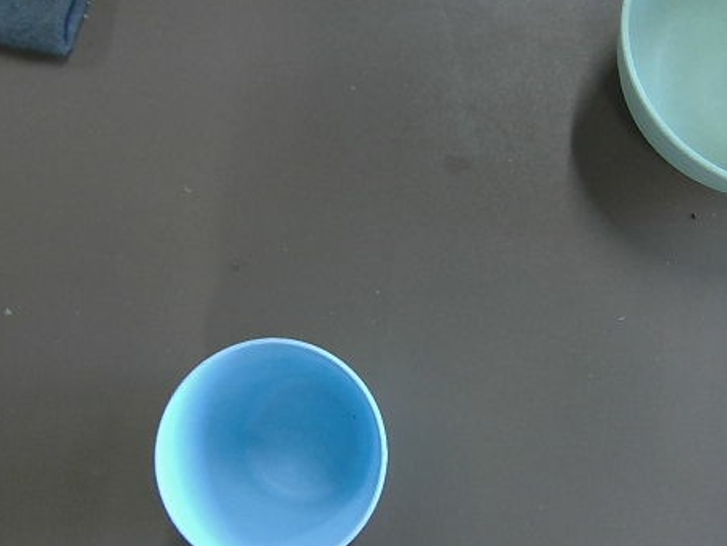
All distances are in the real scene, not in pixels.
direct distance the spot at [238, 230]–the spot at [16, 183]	108 mm.
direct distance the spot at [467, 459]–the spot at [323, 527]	76 mm.
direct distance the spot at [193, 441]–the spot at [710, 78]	279 mm.
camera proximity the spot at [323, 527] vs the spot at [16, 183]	The spot at [323, 527].
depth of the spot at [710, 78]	342 mm.
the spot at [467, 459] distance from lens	326 mm.
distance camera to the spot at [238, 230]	350 mm.
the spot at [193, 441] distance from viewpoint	278 mm.
